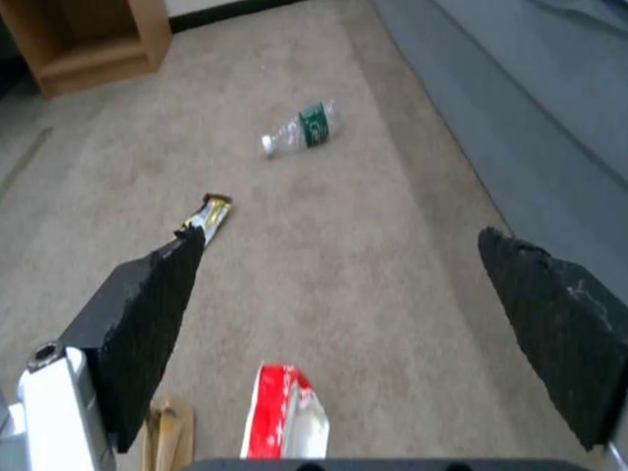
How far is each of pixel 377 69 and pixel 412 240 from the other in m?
0.523

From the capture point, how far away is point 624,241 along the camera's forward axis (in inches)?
12.73

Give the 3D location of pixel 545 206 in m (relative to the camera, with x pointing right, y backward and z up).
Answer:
(0.298, -0.430, 0.027)

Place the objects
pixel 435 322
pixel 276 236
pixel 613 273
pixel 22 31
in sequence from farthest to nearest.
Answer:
1. pixel 22 31
2. pixel 276 236
3. pixel 435 322
4. pixel 613 273

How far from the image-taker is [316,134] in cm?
73.7

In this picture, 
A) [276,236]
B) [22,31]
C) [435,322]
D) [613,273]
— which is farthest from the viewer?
[22,31]

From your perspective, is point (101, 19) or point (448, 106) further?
point (101, 19)

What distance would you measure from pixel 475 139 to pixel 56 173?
98.0 cm

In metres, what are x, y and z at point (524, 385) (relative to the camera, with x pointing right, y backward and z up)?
(0.249, -0.393, -0.133)

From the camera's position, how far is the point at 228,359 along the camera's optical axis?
0.473m

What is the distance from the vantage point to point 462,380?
408 millimetres

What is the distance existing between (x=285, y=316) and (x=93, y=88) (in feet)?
3.595

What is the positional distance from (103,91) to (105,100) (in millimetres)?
74

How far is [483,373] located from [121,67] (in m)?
1.280

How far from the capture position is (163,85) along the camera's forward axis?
109.3 cm

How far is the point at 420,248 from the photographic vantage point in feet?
1.768

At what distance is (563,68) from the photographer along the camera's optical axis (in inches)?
14.16

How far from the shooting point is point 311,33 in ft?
3.860

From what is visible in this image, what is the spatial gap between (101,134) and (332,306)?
0.829 m

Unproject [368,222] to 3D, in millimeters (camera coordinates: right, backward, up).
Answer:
(96, -592, 17)

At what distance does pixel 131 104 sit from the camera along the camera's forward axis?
104.2 cm

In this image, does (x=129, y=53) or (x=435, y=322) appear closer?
(x=435, y=322)

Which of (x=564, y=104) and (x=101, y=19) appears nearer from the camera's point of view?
(x=564, y=104)
